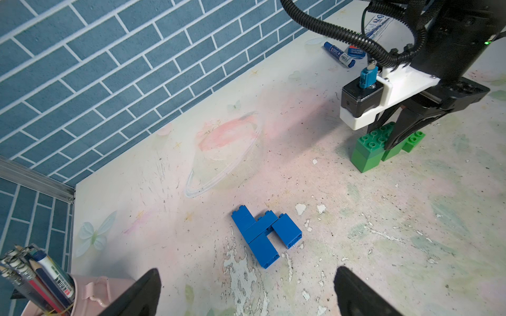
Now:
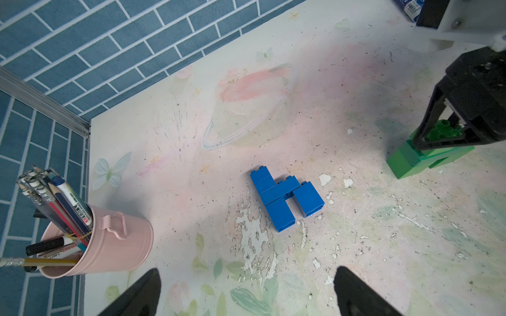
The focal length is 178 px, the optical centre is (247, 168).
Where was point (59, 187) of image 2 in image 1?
[40, 262]
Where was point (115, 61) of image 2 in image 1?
[100, 129]
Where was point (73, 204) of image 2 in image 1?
[55, 277]
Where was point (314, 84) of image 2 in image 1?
[279, 125]
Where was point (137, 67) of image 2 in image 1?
[120, 131]
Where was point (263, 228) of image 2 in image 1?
[250, 267]
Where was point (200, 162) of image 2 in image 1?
[184, 211]
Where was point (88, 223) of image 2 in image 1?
[69, 295]
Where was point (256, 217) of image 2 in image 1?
[242, 257]
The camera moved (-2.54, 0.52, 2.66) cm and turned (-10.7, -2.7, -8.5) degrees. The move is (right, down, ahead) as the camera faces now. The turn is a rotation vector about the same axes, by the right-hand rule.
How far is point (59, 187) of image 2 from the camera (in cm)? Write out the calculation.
In image 1: (40, 262)
Lens distortion: small, but non-square pixels can throw off triangulation
Depth ≈ 21.0 cm
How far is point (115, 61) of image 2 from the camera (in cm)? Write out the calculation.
In image 1: (100, 129)
Lens distortion: small, but non-square pixels can throw off triangulation
Depth ≈ 46.2 cm
